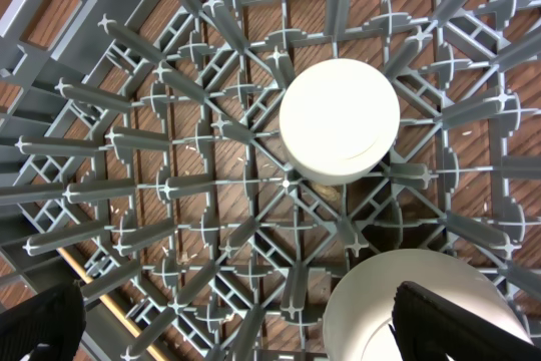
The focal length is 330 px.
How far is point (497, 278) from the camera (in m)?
0.230
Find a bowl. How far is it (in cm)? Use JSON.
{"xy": [461, 284], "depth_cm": 17.4}
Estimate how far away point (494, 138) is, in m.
0.237
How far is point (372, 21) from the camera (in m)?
0.232
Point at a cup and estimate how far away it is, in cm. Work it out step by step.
Location: (338, 120)
Opposite edges: (296, 78), (379, 161)
Size in the image = √((379 − 296)² + (161 − 78)²) = 117 px
True size ≈ 5.7 cm
Distance = focal length × true size / size in the image = 330 × 5.7 / 117 = 16.1 cm
